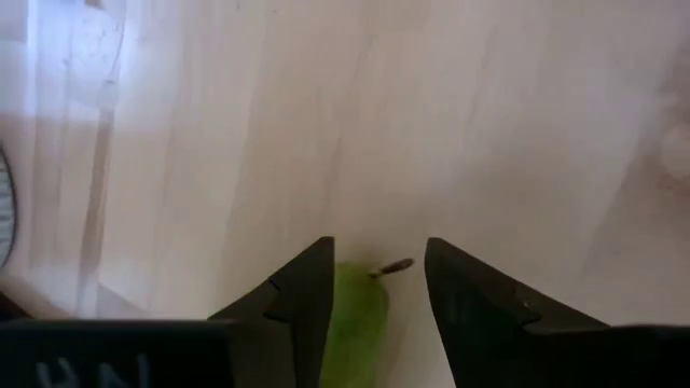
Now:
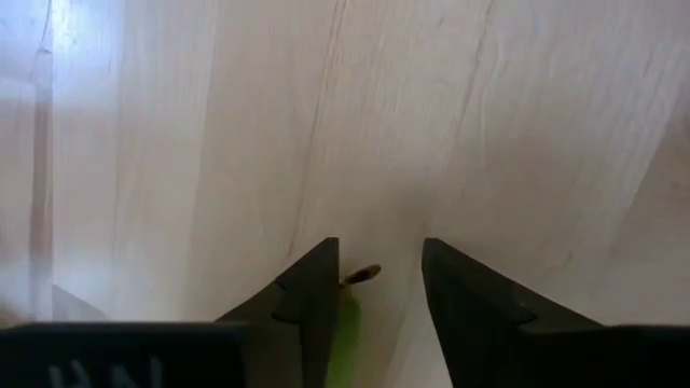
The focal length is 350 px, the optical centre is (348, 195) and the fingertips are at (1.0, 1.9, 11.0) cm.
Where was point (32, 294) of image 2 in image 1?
[79, 293]
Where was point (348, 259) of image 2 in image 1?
[369, 253]
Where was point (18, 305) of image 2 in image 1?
[66, 303]
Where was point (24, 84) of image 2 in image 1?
[90, 108]
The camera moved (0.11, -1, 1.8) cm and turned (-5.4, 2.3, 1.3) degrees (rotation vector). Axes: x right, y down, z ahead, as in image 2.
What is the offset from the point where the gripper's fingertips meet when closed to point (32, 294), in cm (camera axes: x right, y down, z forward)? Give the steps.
In image 1: (79, 293)
Lens distortion: small
With the camera's turn undone = (79, 293) rotated by (5.4, -2.3, -1.3) degrees = (64, 267)
Disparity in x = 64 - 32 = 32 px
Pixels from centre = 64 - 348 = -284 px
Depth = (focal length * move right - pixels from centre * move ahead) / disparity = (350 * 0.11 - (-284) * 1.8) / 32 = (38.5 - (-511.2)) / 32 = 549.7 / 32 = 17.2 cm
Right of the camera ≈ -15.7 cm
Down from the camera ≈ 5.0 cm
Offset = (right, down, depth) - fingertips = (-15.7, 5.0, 17.2) - (1.0, 1.9, 11.0) = (-16.7, 3.1, 6.2) cm
Is that point where the fingertips would close? no
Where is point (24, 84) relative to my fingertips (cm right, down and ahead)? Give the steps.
In image 1: (90, 108)
Lens distortion: small
With the camera's turn undone = (90, 108) rotated by (5.4, -2.3, -1.3) degrees = (57, 75)
Disparity in x = 57 - 24 = 33 px
Pixels from centre = 57 - 348 = -291 px
Depth = (focal length * move right - pixels from centre * move ahead) / disparity = (350 * 0.11 - (-291) * 1.8) / 33 = (38.5 - (-523.8)) / 33 = 562.3 / 33 = 17.0 cm
Right of the camera ≈ -16.0 cm
Down from the camera ≈ -5.4 cm
Offset = (right, down, depth) - fingertips = (-16.0, -5.4, 17.0) - (1.0, 1.9, 11.0) = (-17.0, -7.3, 6.0) cm
Is that point where the fingertips would close? no
